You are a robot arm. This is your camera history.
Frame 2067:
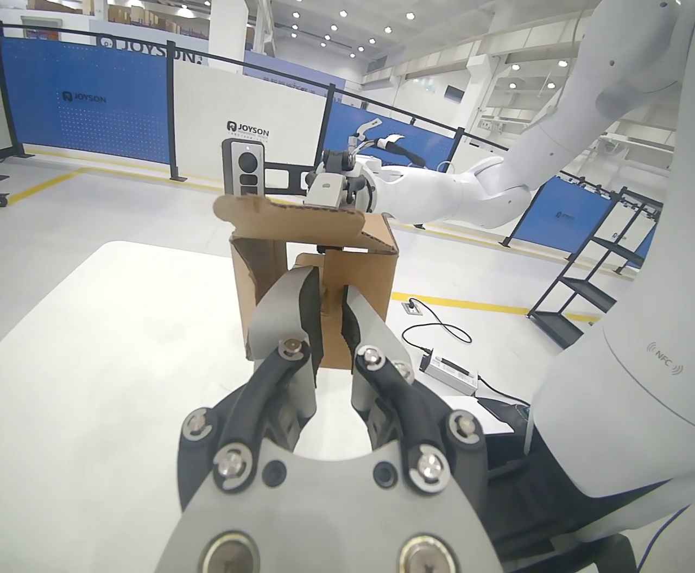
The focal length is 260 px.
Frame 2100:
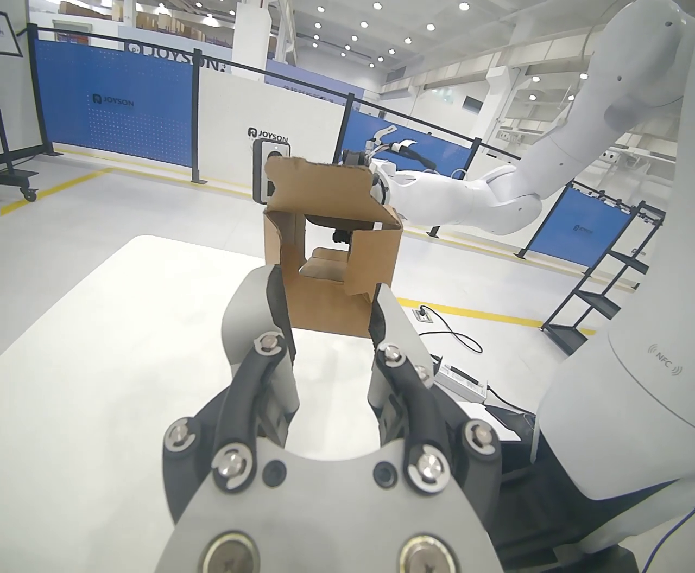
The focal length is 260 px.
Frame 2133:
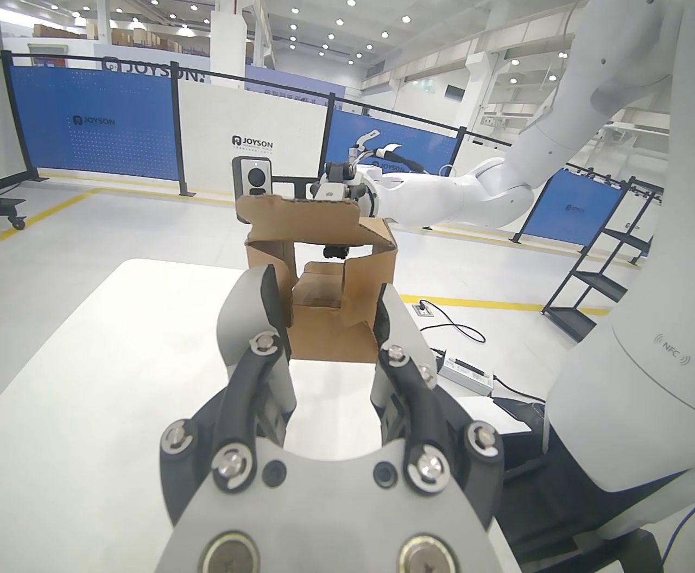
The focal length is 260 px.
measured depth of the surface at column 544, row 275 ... 2.66 m
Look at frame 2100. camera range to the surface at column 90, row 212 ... 1.72 m
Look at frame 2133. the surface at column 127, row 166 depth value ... 2.49 m
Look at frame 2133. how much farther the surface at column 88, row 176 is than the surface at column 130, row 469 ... 2.24 m
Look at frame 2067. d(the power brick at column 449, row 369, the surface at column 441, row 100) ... 5.29 m
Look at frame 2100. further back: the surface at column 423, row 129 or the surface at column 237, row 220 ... The surface at column 423, row 129
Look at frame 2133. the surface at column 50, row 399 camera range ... 0.29 m
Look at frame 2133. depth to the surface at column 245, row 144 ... 2.52 m
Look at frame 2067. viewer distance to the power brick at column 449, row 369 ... 1.26 m
